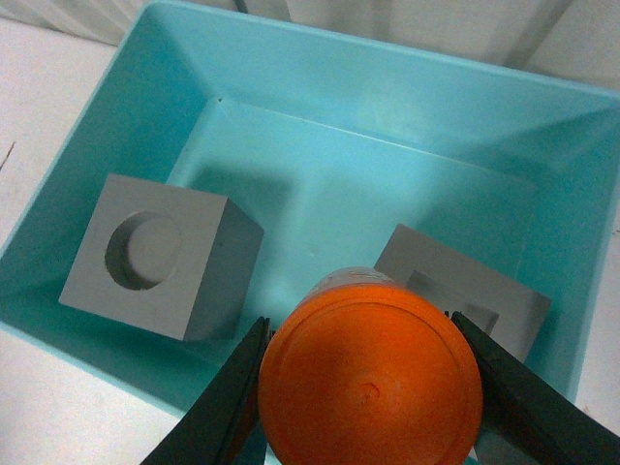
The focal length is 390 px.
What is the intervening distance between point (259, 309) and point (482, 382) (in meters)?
0.240

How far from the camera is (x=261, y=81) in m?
0.316

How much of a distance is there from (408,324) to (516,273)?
0.243 metres

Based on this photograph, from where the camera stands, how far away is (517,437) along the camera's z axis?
6.8 cm

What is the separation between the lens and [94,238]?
0.250 meters

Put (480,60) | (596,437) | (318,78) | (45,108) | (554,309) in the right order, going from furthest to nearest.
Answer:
1. (45,108)
2. (318,78)
3. (480,60)
4. (554,309)
5. (596,437)

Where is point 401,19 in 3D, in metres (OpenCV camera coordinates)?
(0.054, -0.129, 0.226)

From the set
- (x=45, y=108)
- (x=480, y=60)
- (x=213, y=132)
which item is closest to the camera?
(x=480, y=60)

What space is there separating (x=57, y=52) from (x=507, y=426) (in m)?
0.520

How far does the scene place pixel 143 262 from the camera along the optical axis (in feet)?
0.826

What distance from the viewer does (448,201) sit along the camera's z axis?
0.305 meters

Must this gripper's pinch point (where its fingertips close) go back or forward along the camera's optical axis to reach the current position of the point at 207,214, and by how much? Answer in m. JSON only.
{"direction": "forward", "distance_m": 0.142}

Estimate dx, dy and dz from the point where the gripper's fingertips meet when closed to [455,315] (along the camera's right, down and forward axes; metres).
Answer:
(0.026, -0.004, -0.009)

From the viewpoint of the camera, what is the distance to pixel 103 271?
24.2 centimetres

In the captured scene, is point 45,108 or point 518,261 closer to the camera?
point 518,261

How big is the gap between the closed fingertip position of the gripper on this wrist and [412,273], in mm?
124

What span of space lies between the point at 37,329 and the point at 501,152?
0.328m

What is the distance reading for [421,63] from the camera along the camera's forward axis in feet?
0.763

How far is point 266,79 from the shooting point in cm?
31.0

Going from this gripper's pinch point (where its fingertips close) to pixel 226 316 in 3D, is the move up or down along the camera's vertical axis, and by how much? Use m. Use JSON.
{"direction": "down", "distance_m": 0.034}

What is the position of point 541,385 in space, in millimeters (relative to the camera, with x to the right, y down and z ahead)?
(43, 27, 71)

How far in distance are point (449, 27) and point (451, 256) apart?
13.0cm

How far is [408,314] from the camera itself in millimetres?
78

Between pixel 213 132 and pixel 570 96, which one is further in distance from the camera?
pixel 213 132

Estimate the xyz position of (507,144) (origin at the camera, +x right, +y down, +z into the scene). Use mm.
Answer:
(139, -65, 271)

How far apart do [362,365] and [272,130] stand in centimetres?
30.1

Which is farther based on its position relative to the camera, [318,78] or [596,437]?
[318,78]
